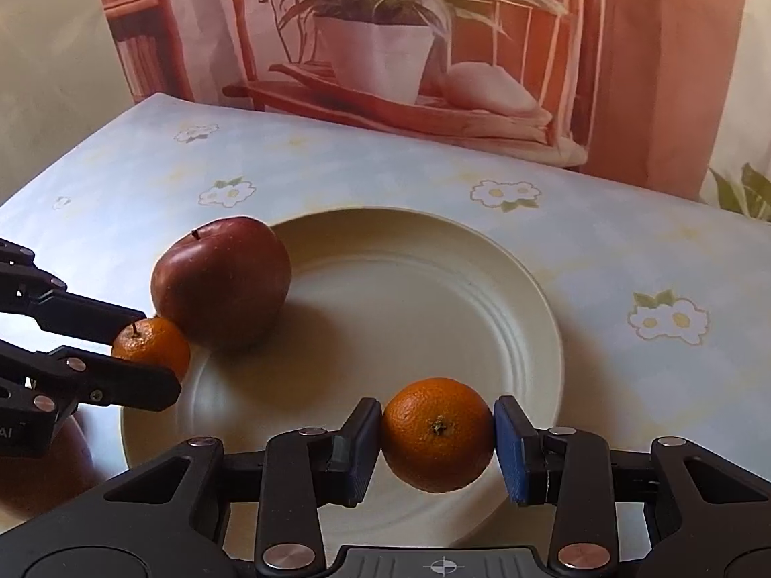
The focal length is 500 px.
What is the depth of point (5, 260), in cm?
15.4
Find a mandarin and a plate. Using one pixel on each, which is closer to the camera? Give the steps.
Mandarin: pixel (436, 424), depth ≈ 12.8 cm
Plate: pixel (395, 299), depth ≈ 25.1 cm
Compare the depths: 12.8 < 25.1
Closer: mandarin
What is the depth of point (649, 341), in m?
0.23
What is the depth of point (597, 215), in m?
0.30
